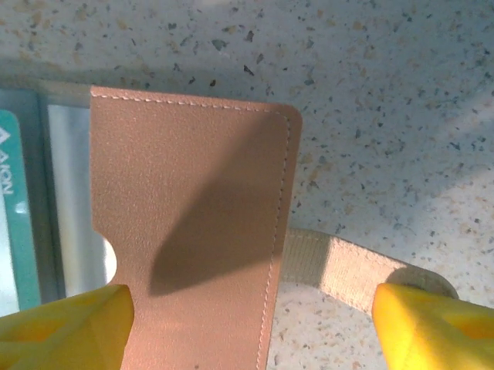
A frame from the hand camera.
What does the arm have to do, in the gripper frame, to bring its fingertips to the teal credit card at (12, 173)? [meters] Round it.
left: 0.07 m, up: 0.04 m and forward: 0.01 m
